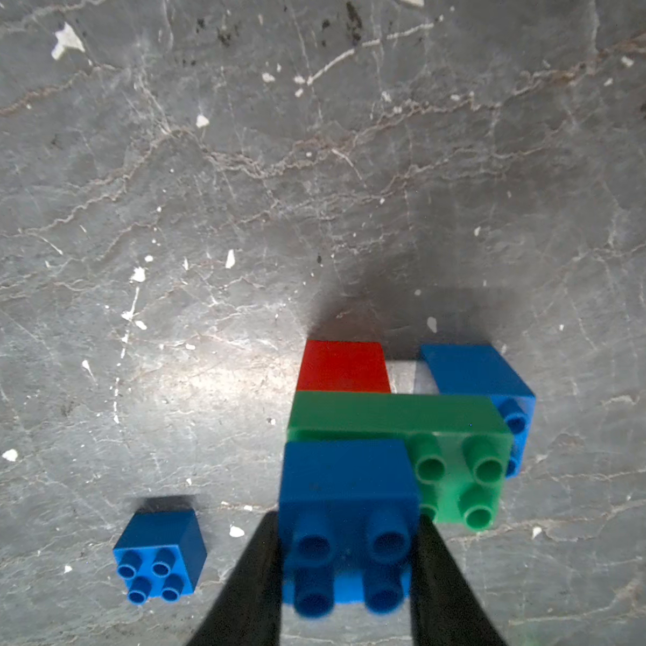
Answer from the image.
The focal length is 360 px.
Would moving the gripper rightward in the image take it from the green brick at (x=453, y=432) toward the blue brick at (x=159, y=548)?
Answer:
no
Suppose someone insists the blue brick at (x=159, y=548) is not farther from the camera than the green brick at (x=453, y=432). Are they wrong or right?
Answer:
wrong
If a robot misplaced the blue brick at (x=159, y=548) onto the green brick at (x=453, y=432)'s location, which direction in the image fixes it, left or right?
Answer:
left
To focus on the green brick at (x=453, y=432) instead of the blue brick at (x=159, y=548), should a photographer set the lens farther or nearer?
Answer:
nearer
